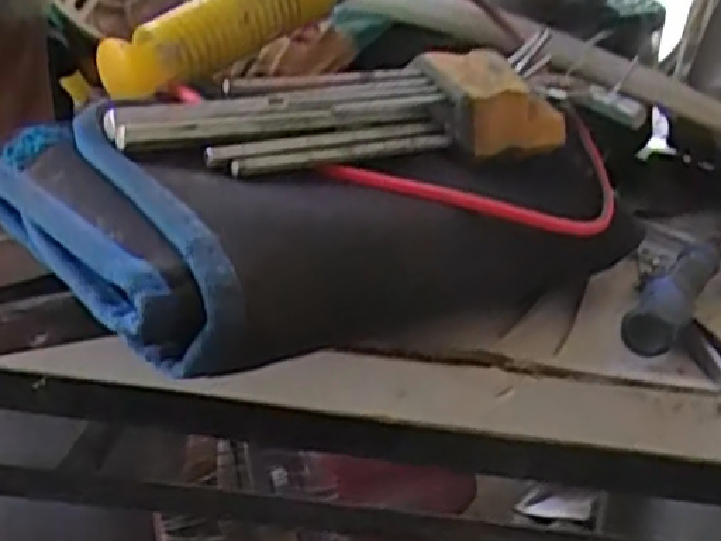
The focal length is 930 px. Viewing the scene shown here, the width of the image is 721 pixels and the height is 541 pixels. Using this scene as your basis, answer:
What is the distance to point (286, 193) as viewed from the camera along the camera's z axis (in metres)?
0.294

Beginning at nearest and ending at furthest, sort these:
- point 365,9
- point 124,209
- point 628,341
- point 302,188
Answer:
1. point 124,209
2. point 302,188
3. point 628,341
4. point 365,9

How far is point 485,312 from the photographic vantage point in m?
0.345

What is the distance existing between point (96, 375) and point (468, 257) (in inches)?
5.42

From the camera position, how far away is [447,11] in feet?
1.738

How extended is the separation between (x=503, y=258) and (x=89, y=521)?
32.08 inches

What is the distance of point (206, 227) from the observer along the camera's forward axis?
252 millimetres

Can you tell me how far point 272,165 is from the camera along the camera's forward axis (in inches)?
12.21

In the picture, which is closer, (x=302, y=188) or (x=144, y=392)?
(x=302, y=188)

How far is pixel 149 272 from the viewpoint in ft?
0.790

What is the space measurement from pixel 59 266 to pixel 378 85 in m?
0.137

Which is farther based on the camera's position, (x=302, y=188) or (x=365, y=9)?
(x=365, y=9)

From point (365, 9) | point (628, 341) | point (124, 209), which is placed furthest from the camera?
point (365, 9)

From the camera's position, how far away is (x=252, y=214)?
26.9cm

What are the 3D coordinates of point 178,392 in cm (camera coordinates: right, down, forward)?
(-6.6, 4.4, 33.2)

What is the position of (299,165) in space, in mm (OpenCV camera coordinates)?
(-21, -36, 316)

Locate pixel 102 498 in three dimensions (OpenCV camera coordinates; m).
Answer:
(-0.126, 0.111, 0.449)

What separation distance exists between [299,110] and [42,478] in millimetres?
244

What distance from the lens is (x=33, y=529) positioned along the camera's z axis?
3.272 ft

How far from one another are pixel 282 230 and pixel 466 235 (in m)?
0.075

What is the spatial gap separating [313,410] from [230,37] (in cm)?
15.9

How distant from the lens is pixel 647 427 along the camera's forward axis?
0.328 meters

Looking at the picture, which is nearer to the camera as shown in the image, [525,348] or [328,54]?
[525,348]
